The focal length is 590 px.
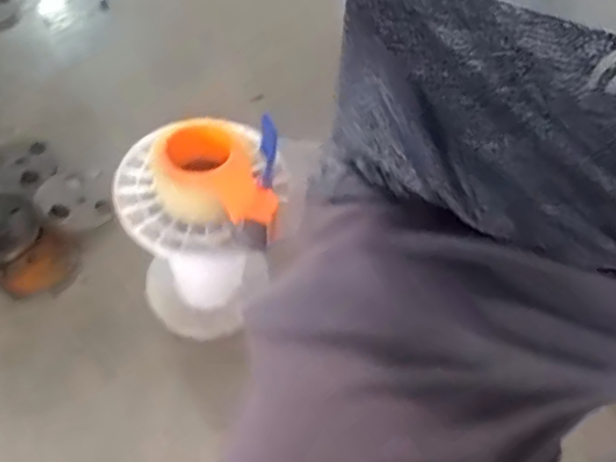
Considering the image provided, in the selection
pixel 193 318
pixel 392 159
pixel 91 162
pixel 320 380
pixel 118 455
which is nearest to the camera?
pixel 320 380

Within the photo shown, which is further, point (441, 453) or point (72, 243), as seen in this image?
point (72, 243)

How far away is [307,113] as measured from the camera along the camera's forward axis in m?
0.99

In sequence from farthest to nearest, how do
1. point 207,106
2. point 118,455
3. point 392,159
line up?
point 207,106
point 118,455
point 392,159

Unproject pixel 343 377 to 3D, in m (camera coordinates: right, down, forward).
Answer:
(0.016, 0.069, 0.280)

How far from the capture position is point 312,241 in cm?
38.2

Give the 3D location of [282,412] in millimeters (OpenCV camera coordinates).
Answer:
(-12, 85, 275)

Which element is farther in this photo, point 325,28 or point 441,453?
point 325,28

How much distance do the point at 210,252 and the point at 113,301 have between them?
256 mm

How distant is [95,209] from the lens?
0.85 metres

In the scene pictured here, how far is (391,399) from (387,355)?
0.03m

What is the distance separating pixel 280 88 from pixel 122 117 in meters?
0.29

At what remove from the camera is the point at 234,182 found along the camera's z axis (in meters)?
0.60

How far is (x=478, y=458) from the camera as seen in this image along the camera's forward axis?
0.27 m

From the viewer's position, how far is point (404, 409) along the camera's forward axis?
0.26 m

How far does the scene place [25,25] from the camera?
1097mm

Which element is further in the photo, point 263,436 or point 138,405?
point 138,405

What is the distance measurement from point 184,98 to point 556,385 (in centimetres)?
88.1

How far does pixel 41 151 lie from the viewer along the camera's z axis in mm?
920

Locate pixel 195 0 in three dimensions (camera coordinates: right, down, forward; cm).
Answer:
(-23.1, -47.3, 119.7)

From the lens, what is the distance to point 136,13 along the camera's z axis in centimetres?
118.6

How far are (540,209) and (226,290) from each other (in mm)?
524

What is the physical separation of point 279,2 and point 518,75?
41.08 inches
